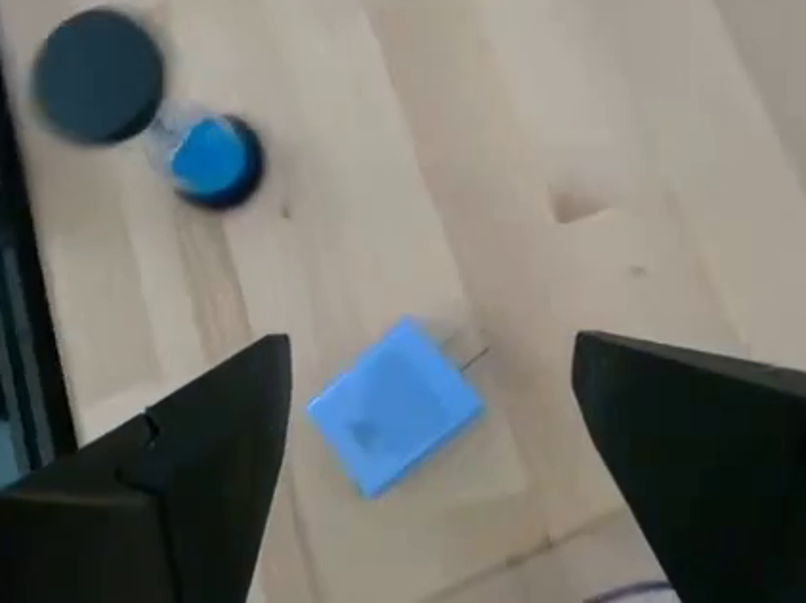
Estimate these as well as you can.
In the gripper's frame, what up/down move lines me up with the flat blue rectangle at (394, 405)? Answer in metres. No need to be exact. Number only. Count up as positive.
-0.08
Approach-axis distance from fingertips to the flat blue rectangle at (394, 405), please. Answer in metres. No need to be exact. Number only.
0.10
